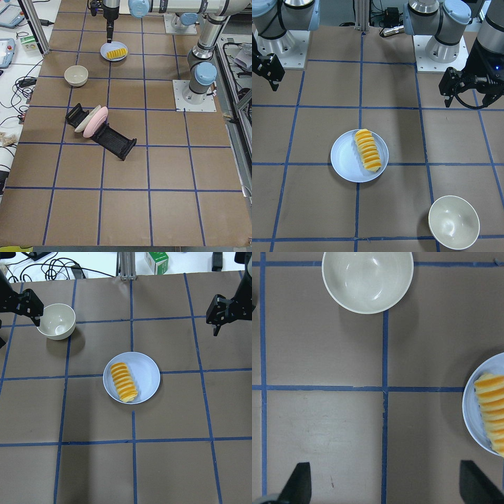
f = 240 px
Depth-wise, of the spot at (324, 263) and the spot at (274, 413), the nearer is the spot at (324, 263).
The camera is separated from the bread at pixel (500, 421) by 44.5 cm.
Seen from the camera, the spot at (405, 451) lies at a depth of 48.8 cm.
